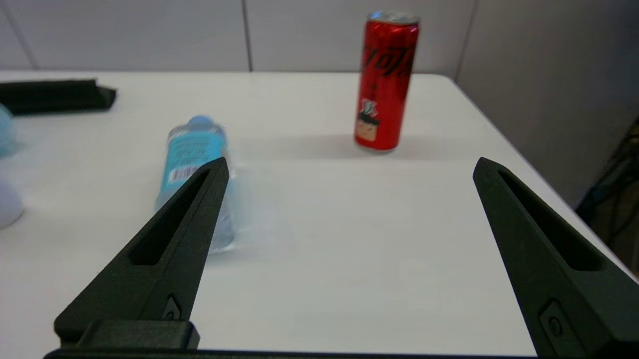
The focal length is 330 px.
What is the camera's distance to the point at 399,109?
1.280 ft

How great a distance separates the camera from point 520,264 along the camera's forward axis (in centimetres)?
9.3

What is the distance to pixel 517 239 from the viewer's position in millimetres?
95

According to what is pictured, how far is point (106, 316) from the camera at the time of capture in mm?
65

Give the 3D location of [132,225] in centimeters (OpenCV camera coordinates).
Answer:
(-16.6, 3.6, 33.3)

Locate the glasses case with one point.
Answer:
(55,95)

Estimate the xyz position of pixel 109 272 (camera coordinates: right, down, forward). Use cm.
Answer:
(-4.3, 2.0, 7.4)

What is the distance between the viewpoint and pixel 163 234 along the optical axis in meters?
0.091

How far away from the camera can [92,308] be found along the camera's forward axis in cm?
6.6

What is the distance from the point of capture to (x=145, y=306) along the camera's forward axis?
0.069 meters

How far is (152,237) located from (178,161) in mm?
243

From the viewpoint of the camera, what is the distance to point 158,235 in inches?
3.53
